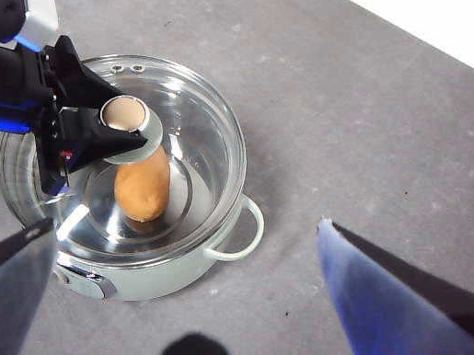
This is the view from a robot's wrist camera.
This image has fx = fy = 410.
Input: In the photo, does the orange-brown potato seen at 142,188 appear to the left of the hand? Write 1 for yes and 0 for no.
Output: 1
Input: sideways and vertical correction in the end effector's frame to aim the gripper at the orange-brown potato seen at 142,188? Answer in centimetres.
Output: Move 4.9 centimetres to the left and 12.7 centimetres down.
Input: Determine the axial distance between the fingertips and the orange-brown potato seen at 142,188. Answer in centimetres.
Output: That'd be 28.0 centimetres.
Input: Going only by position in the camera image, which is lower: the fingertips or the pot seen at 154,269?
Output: The pot seen at 154,269 is lower in the camera image.
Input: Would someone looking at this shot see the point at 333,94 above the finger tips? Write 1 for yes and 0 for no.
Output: 1.
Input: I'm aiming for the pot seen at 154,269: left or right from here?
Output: Left, as far as I can tell.
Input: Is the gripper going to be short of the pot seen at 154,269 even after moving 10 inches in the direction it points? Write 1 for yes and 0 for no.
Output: 0
